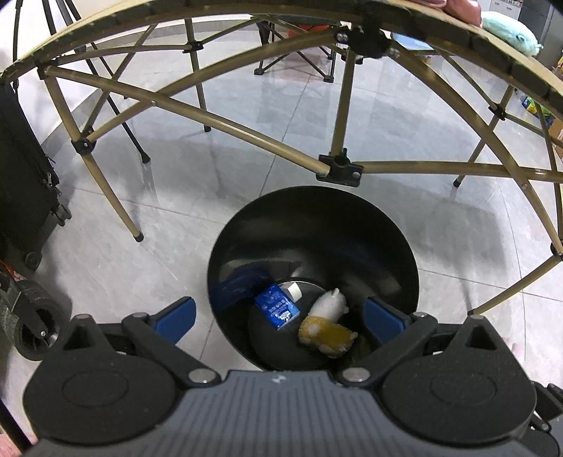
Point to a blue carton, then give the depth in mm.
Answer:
(277, 307), 479 mm

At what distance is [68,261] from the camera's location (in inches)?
21.42

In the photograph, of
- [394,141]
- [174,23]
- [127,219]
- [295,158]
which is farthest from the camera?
[174,23]

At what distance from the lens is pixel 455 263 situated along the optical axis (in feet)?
1.84

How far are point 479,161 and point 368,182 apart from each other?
55.7cm

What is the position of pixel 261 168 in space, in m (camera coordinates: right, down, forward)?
(-0.052, -0.184, 0.705)

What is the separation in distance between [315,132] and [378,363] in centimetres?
82.0

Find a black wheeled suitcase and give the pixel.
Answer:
[25,183]

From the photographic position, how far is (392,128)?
83.0cm

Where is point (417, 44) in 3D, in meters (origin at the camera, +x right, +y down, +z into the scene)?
(0.927, -1.288, 1.241)

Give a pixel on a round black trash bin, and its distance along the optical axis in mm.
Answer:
(313,218), 351 mm

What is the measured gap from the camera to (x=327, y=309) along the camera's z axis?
0.45 m

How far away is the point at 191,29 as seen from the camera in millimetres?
484

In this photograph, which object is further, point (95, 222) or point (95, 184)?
point (95, 184)

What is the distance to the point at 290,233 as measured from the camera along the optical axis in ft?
1.24

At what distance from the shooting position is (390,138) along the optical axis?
799 millimetres

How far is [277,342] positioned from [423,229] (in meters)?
0.46

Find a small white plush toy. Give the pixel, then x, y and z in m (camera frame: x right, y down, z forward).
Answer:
(330, 303), at (0.089, 0.123, 0.457)

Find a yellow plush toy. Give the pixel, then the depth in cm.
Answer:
(329, 334), 41.4 cm

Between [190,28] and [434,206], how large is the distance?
815mm

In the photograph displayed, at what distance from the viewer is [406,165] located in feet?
0.81

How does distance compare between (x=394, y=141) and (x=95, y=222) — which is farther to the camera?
(x=394, y=141)
